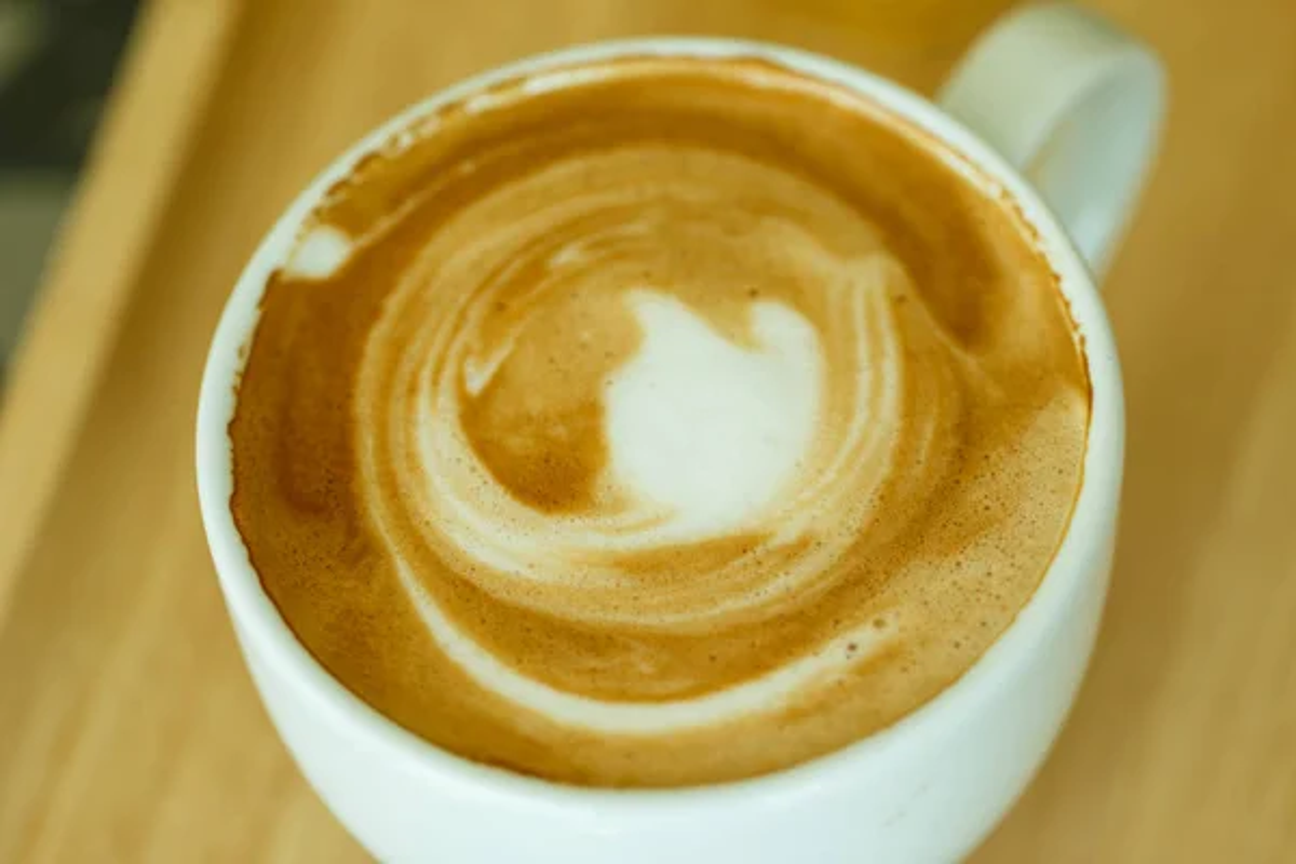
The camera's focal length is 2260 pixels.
### I want to know how far the cup rim is from the camera. Report lengths in centimetres. A rough figure will do. Digits only.
21

### How far back from the lens is the surface at <649, 508>? Report lengths in centimetres. A rough figure will do. Digits only.
23

### Could you work out the distance between the cup rim at <748, 789> and the surface at <1143, 111>? Report lengths in centimetres. A rough figure will do. Digits only.
12

